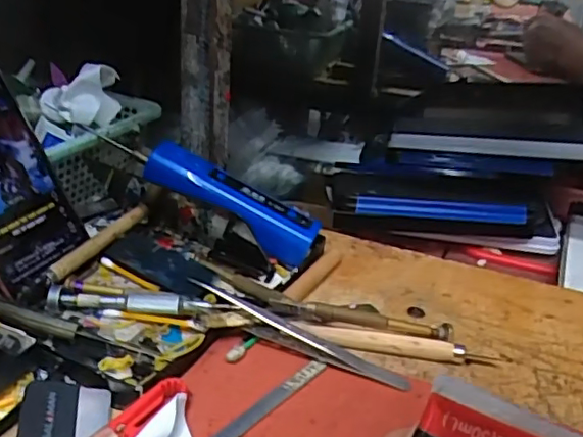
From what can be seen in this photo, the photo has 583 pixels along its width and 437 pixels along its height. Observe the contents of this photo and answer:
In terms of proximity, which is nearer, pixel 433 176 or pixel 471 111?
pixel 433 176

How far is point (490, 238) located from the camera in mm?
530

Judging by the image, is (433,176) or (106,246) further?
(433,176)

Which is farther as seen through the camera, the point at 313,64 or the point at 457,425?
the point at 313,64

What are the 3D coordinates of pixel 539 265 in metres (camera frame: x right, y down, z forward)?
(0.204, 0.039, 0.521)

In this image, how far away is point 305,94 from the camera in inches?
34.55

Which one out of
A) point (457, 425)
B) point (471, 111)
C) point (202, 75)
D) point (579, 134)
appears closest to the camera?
point (457, 425)

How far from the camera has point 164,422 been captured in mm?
276

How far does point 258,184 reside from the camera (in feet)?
2.542

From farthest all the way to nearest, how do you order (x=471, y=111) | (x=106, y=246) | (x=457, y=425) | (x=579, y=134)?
(x=471, y=111)
(x=579, y=134)
(x=106, y=246)
(x=457, y=425)

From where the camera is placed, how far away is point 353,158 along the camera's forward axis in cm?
82.2

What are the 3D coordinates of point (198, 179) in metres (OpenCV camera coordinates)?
(-0.064, -0.027, 0.418)

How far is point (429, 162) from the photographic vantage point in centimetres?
58.0

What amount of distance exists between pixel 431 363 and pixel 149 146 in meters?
0.515

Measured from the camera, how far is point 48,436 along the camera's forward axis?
0.271 metres

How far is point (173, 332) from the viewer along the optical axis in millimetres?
351

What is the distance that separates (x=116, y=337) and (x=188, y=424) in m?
0.082

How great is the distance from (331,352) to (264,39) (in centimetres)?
60.5

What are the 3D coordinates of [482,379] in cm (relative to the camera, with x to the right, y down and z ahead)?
(10.5, 8.9, 34.7)

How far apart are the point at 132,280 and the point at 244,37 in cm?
51.6

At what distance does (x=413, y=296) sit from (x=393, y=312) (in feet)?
0.075

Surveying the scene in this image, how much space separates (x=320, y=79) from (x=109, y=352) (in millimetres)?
636

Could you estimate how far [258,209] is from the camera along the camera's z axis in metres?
0.418
